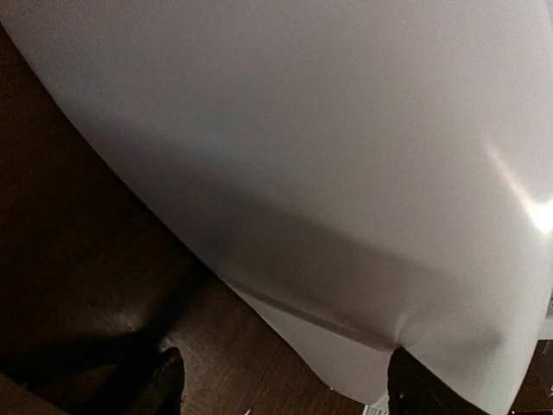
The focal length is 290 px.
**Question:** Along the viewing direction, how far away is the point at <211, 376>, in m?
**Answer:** 0.113

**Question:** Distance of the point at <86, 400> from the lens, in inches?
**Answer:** 2.7

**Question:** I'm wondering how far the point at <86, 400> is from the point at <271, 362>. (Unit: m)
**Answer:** 0.101

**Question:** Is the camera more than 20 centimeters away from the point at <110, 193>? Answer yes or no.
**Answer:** no

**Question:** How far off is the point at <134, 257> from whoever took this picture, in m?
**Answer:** 0.093

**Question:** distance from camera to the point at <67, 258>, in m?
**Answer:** 0.073

